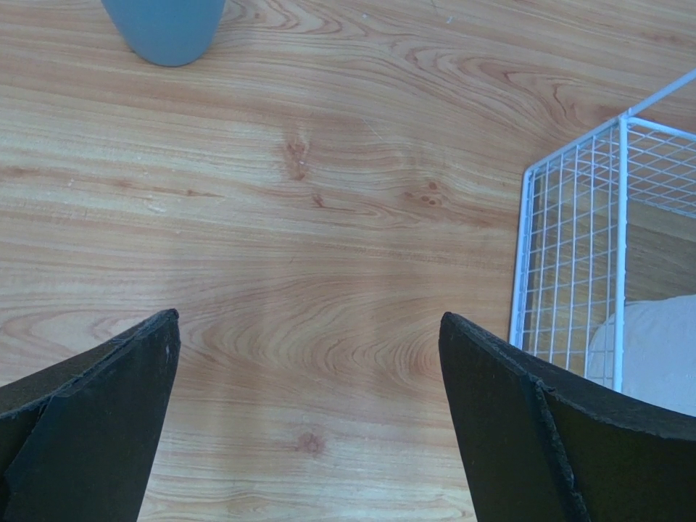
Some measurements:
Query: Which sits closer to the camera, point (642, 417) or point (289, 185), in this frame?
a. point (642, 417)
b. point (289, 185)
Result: a
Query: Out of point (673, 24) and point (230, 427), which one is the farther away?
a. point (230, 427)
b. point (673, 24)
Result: b
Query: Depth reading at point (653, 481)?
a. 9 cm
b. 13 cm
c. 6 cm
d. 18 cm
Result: c
